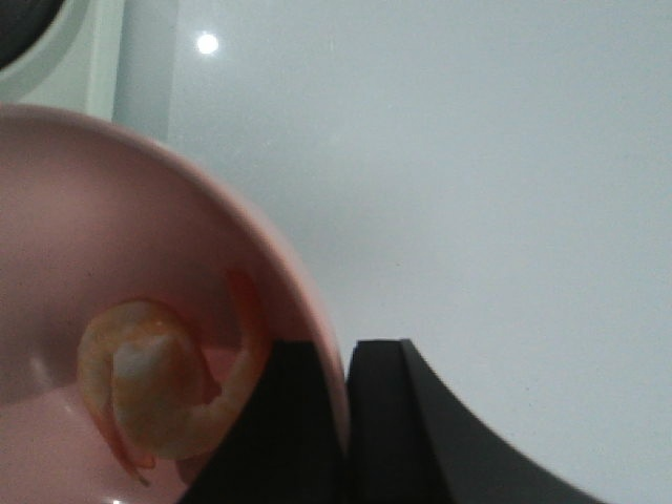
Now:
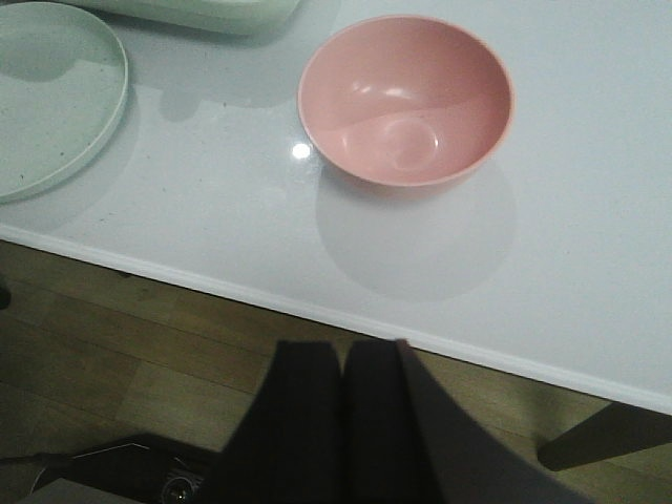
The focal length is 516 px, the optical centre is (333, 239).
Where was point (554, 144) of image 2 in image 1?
[452, 320]
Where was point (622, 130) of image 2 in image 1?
[526, 285]
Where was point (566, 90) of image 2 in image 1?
[458, 237]
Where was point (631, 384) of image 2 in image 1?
out of view
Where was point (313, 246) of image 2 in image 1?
out of view
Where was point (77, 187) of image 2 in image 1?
out of view
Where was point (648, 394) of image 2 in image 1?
out of view
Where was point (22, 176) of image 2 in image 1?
out of view
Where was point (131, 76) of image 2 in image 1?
out of view
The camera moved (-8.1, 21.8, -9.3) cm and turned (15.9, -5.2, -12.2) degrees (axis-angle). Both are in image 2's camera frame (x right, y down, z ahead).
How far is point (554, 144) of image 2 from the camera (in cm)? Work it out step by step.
Same point in image 1: (452, 320)
Lens distortion: small
Corrected for the turn = (452, 320) rotated by (-15.9, 5.2, 12.2) degrees = (478, 514)
Shift in y = 514 − 144 = 370 px
Pixels from centre = 514 − 239 = 275 px
Depth = (focal length × move down − pixels from centre × move ahead) ÷ shift = (516 × 21.8 − 275 × (-9.3)) ÷ 370 = (11248.8 − (-2557.5)) ÷ 370 = 13806.3 ÷ 370 = 37.3 cm
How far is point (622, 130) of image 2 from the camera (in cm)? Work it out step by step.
Same point in image 1: (526, 285)
Lens distortion: small
Corrected for the turn = (526, 285) rotated by (-15.9, 5.2, 12.2) degrees = (567, 493)
Shift in y = 493 − 130 = 363 px
Pixels from centre = 493 − 239 = 254 px
Depth = (focal length × move down − pixels from centre × move ahead) ÷ shift = (516 × 21.8 − 254 × (-9.3)) ÷ 363 = (11248.8 − (-2362.2)) ÷ 363 = 13611 ÷ 363 = 37.5 cm
